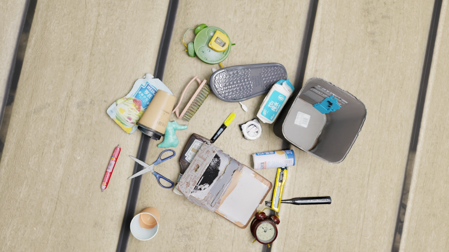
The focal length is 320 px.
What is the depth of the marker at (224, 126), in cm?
103.7
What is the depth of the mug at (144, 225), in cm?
95.7
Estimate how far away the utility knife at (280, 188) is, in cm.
103.7
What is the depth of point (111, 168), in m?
0.992
